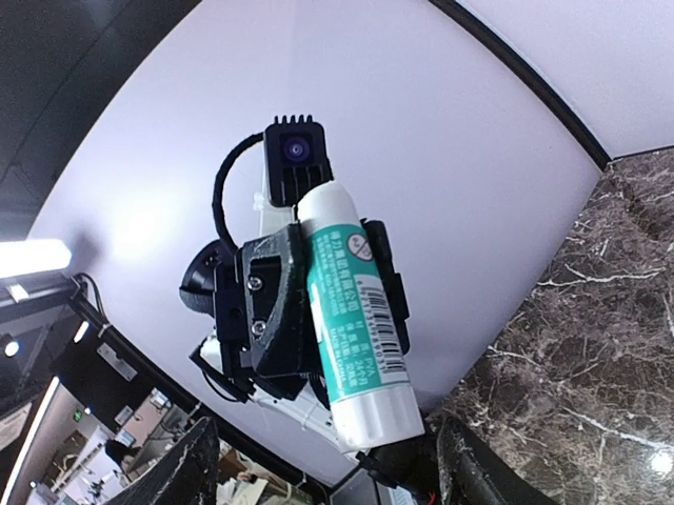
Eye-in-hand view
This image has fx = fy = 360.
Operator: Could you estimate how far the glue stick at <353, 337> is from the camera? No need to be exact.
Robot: 4 in
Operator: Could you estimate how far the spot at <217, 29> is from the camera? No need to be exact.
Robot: 25 in
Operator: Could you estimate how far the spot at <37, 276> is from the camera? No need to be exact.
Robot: 20 in
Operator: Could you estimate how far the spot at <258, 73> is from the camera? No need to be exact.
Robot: 25 in
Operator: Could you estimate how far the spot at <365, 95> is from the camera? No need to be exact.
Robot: 26 in
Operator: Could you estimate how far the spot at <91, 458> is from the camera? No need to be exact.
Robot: 105 in
